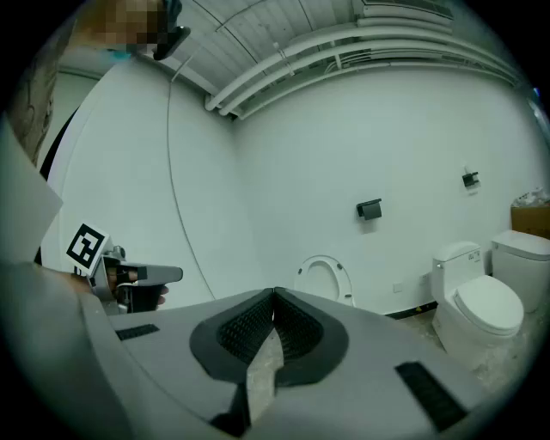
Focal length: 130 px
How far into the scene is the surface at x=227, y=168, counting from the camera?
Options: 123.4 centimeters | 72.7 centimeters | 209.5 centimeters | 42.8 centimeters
123.4 centimeters
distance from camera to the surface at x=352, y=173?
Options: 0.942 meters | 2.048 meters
0.942 meters
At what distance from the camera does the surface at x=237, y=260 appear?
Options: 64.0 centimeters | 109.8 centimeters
109.8 centimeters
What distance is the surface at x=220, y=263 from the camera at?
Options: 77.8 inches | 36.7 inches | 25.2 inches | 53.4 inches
36.7 inches
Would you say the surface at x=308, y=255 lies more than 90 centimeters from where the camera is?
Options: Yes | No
Yes
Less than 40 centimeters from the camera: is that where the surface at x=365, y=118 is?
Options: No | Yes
No
